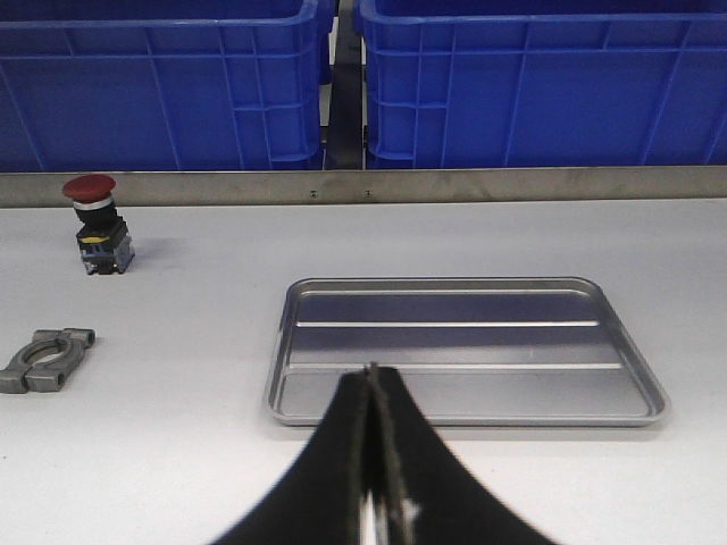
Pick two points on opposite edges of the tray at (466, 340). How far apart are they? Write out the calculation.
Actual span ≈ 23.3 cm
Opposite edges: (276, 352), (640, 352)
Span in pixels = 640 − 276 = 364 px
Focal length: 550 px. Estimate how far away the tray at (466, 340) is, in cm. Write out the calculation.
Depth = focal length × actual span ÷ span in pixels = 550 × 23.3 ÷ 364 = 35.2 cm
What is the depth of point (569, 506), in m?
0.272
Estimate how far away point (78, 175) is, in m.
0.545
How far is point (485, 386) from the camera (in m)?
0.340
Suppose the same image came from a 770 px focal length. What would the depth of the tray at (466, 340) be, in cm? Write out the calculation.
Depth = focal length × actual span ÷ span in pixels = 770 × 23.3 ÷ 364 = 49.3 cm
